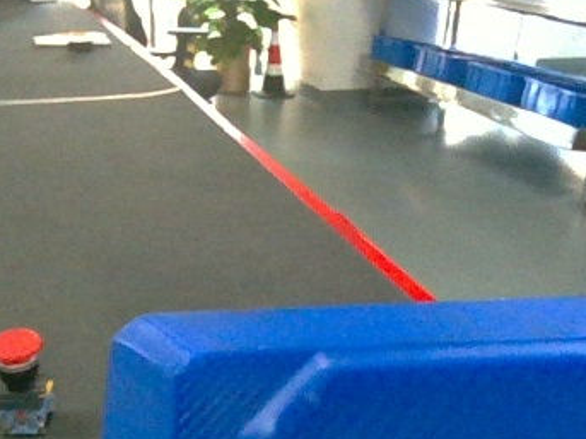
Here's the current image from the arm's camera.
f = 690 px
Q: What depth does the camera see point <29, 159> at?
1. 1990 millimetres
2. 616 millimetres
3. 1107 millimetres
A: 3. 1107 millimetres
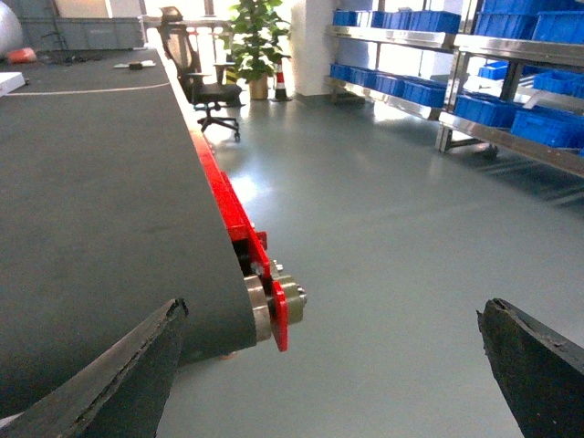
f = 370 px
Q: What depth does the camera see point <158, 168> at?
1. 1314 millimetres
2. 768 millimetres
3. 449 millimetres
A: 2. 768 millimetres
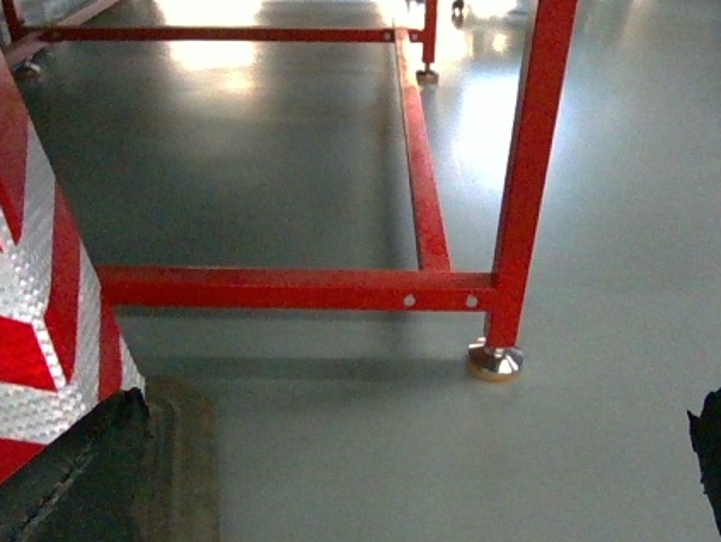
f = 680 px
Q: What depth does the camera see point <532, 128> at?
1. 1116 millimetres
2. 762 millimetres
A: 2. 762 millimetres
